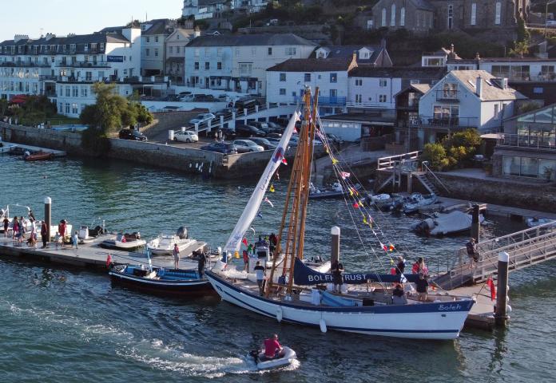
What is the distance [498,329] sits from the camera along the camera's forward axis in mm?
32031

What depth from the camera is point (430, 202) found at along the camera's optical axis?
56438mm

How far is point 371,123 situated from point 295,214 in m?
45.4

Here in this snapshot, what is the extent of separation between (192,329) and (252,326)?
2.37 metres

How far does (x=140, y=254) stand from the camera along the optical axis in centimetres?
4147

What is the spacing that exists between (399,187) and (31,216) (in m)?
26.9

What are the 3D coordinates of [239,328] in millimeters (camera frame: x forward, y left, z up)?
(32625, 1514, -5353)

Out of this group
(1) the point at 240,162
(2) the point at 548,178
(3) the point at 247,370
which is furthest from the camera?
(1) the point at 240,162

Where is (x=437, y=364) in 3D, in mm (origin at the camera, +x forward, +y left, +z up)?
(29312, -5594, -6071)

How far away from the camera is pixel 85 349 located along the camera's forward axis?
30359 mm

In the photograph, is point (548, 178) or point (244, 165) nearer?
point (548, 178)

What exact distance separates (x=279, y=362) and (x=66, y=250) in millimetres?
17522

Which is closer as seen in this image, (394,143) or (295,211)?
(295,211)

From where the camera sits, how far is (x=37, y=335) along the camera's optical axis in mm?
31531

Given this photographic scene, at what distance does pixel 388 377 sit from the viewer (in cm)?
2819

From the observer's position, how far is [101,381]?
91.1 ft

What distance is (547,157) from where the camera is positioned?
55719 mm

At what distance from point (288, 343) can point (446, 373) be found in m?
5.93

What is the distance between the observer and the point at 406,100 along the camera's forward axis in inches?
2955

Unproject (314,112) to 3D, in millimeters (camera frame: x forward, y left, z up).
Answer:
(33656, -1465, 3171)

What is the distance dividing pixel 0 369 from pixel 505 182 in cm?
3760

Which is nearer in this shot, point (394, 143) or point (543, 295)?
point (543, 295)

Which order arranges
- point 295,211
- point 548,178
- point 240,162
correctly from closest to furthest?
point 295,211
point 548,178
point 240,162
